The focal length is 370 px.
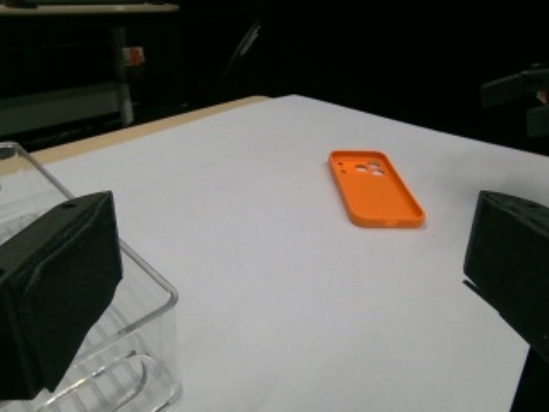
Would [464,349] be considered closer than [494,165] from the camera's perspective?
Yes

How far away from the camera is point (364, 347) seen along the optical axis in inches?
9.58

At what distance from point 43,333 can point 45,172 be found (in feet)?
0.826

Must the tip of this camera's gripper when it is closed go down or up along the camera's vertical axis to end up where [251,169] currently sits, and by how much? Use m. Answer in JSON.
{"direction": "up", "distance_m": 0.048}

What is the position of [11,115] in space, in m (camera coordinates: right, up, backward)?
(-1.088, 0.372, -1.509)

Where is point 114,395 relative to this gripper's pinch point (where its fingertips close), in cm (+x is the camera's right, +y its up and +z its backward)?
(-8.3, -8.6, -5.9)

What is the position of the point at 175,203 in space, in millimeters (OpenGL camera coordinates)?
(-102, 3, -384)

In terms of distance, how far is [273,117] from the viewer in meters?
0.636

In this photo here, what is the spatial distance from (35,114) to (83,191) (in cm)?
148.9

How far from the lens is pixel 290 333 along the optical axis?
9.83 inches

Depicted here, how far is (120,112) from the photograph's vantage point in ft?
5.994

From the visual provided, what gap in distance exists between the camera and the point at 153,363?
180mm

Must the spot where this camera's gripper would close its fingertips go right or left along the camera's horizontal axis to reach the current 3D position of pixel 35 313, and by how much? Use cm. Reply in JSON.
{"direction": "left", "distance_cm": 4.8}

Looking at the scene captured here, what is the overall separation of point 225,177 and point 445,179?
272mm

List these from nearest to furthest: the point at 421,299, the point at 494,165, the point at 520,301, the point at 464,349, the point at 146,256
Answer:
the point at 520,301, the point at 464,349, the point at 421,299, the point at 146,256, the point at 494,165

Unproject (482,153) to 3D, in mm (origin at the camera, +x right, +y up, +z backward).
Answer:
(306, 77, -549)

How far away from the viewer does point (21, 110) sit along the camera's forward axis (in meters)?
1.530

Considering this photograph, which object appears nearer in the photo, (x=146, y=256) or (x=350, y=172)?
(x=146, y=256)

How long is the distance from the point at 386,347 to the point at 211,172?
0.933 ft

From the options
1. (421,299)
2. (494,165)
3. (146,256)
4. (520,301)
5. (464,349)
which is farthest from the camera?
(494,165)

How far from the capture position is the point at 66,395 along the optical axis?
0.148 m

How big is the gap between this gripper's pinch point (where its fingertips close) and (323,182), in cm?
33.3

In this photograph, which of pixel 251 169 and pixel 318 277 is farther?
pixel 251 169

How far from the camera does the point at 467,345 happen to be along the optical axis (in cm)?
24.9

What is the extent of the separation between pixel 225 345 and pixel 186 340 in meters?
0.026

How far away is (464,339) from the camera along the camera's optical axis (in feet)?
0.830

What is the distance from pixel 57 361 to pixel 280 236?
0.282 m
